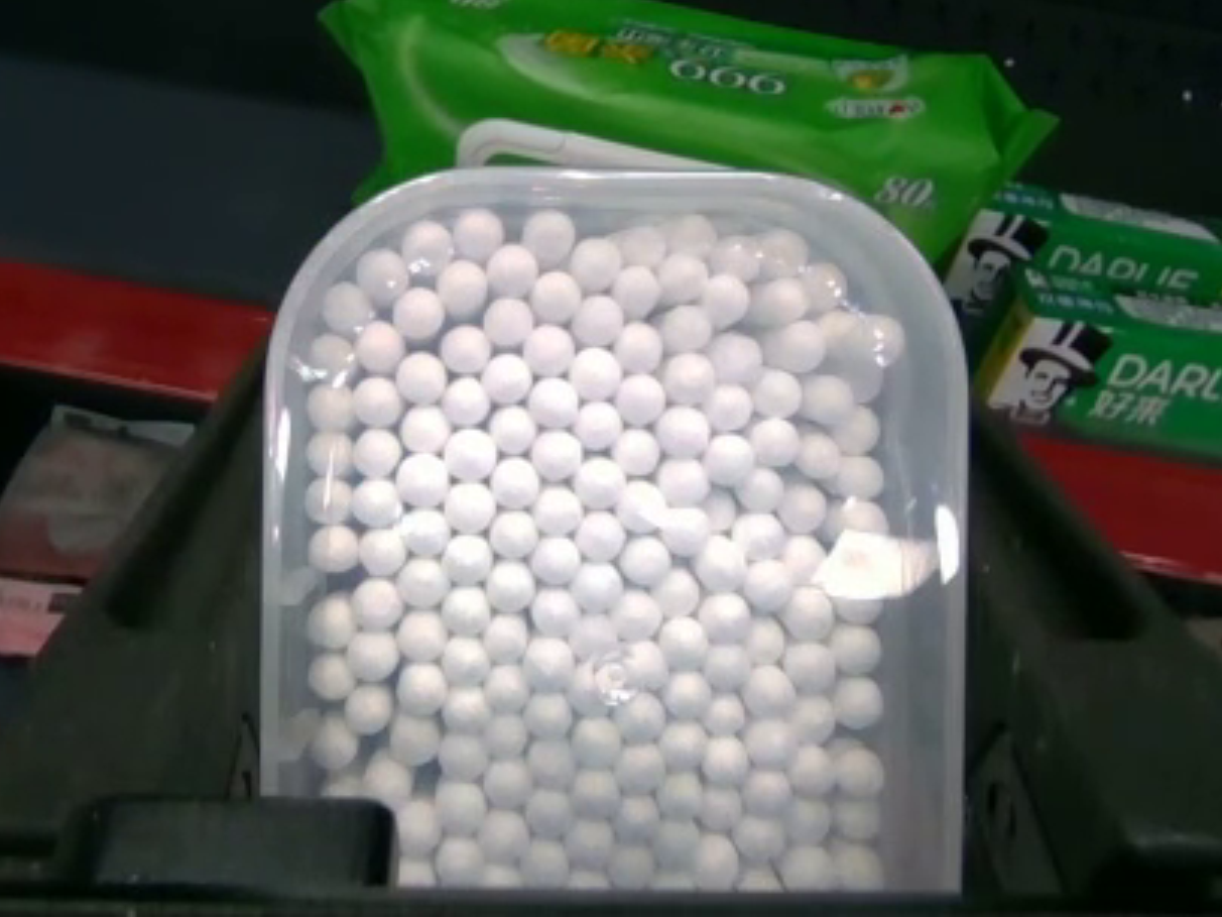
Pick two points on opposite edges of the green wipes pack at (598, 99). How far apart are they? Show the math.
True size ≈ 19.4 cm
Edges: (364, 74), (1031, 147)
Size in the image = √((1031 − 364)² + (147 − 74)²) = 671 px
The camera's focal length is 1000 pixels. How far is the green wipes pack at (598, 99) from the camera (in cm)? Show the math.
Distance from the camera = focal length × true size ÷ size in the image = 1000 × 19.4 ÷ 671 = 28.9 cm
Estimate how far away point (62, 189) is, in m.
0.40
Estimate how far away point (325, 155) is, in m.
0.43
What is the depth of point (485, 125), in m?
0.29
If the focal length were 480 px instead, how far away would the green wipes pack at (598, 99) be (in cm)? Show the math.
Distance from the camera = focal length × true size ÷ size in the image = 480 × 19.4 ÷ 671 = 13.9 cm
